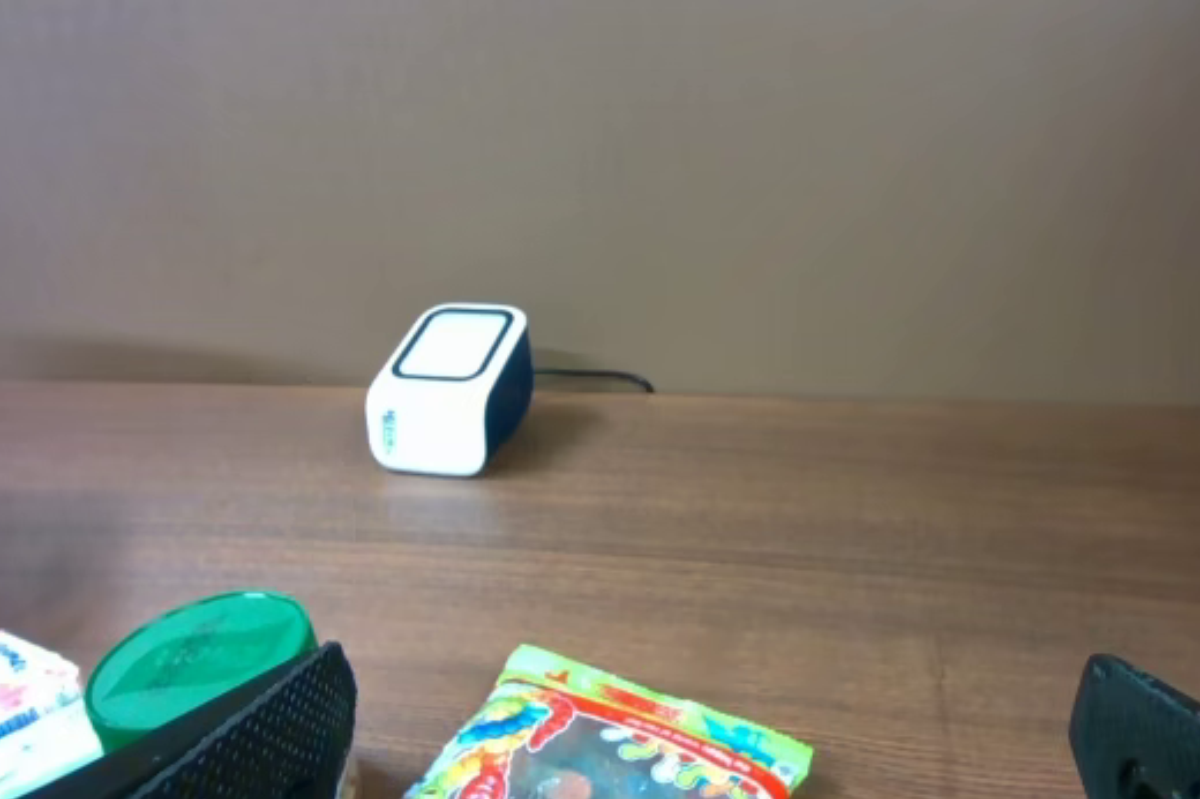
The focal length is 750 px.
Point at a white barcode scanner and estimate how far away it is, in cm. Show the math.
Position in the image: (455, 379)
Opposite edges: (370, 389), (531, 389)
Span in the image = 531 - 370 = 161 px
Actual span ~ 11.0 cm
Distance = focal length * actual span / span in the image = 750 * 11.0 / 161 = 51.2 cm
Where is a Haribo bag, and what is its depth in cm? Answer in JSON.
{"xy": [585, 753], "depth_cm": 26.4}
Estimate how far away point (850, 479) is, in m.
0.505
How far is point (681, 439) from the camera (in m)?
0.561
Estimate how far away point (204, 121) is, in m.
0.586
